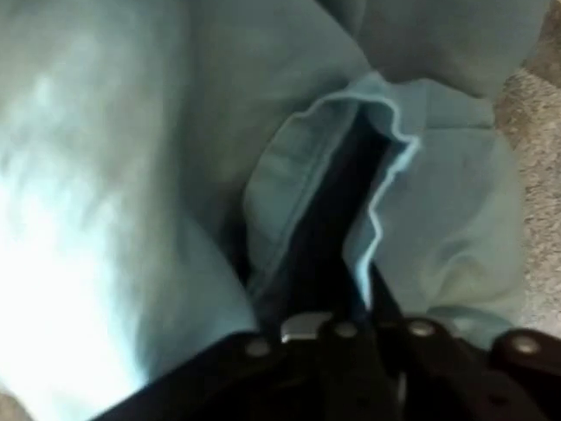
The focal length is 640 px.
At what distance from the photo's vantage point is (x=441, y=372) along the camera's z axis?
4.31 inches

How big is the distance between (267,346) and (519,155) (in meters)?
0.23

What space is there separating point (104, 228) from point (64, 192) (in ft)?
0.04

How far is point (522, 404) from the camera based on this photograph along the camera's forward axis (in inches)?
3.86

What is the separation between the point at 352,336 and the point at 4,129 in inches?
3.24

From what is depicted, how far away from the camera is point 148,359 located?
127 millimetres

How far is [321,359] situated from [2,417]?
235 mm

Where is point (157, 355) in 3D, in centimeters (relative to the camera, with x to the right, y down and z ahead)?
(-2.5, 3.0, 12.7)

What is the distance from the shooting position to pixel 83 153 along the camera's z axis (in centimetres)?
12.6

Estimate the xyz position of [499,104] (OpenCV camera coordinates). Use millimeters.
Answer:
(99, -48, 299)

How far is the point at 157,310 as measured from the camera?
12.7 cm

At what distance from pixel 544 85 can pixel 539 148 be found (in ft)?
0.10

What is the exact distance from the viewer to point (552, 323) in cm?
32.7

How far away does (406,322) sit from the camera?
0.13 m

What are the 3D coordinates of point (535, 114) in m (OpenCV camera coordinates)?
(0.116, -0.044, 0.301)

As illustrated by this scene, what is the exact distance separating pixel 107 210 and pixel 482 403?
0.252 ft

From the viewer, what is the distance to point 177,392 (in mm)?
105

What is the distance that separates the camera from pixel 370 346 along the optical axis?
12.2 centimetres
